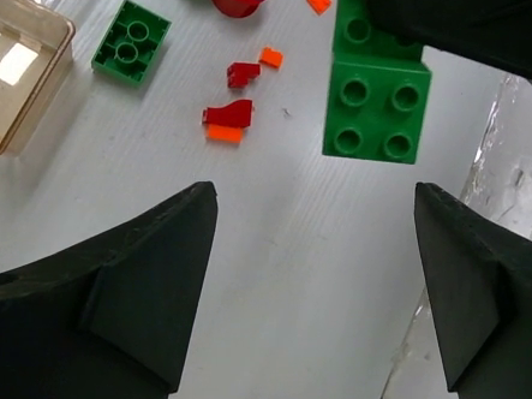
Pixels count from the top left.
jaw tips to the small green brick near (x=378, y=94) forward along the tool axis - 21 millimeters
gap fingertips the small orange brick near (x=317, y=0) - 267 millimeters
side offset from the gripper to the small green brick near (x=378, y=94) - right: 21 millimeters
